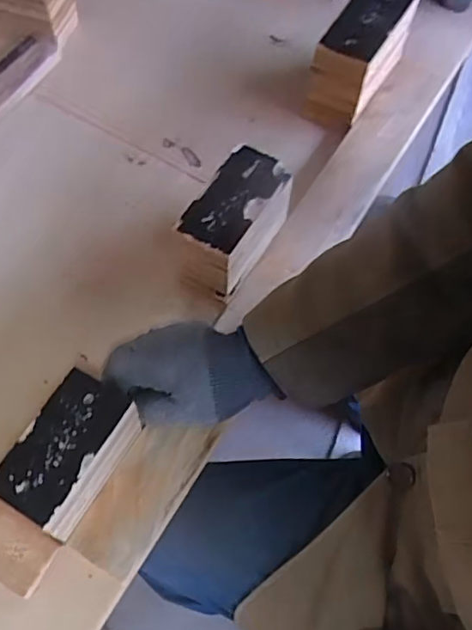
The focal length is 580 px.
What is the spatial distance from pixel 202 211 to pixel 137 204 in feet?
0.459

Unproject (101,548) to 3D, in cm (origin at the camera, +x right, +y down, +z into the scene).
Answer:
(-11.2, 19.4, 45.4)

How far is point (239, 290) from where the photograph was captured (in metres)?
0.577

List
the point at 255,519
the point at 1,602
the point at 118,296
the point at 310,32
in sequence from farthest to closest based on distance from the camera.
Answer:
1. the point at 310,32
2. the point at 118,296
3. the point at 255,519
4. the point at 1,602

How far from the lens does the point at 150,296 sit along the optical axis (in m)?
0.602

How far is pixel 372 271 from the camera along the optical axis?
0.458 m

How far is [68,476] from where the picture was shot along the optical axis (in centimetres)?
41.0

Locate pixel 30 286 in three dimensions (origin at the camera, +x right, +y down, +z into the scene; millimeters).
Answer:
(-214, -29, 591)

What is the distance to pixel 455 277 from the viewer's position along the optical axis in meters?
0.425

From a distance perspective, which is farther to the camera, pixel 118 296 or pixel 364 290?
pixel 118 296

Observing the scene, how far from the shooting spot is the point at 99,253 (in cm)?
61.6

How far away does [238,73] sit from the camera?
0.738 metres

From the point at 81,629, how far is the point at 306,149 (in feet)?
1.795

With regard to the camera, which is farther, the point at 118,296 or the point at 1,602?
the point at 118,296

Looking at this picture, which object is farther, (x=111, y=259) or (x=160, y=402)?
(x=111, y=259)

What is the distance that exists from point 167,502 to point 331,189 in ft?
1.207

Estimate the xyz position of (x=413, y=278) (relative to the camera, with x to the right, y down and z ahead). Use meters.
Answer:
(0.123, -0.023, 0.432)

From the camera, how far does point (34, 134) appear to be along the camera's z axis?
0.670 metres

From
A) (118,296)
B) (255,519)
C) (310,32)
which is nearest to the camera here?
(255,519)

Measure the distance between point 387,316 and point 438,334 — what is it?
0.134ft

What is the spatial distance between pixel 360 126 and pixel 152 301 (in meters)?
0.302

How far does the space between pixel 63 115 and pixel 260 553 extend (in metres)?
0.537

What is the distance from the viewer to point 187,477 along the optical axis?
494 mm
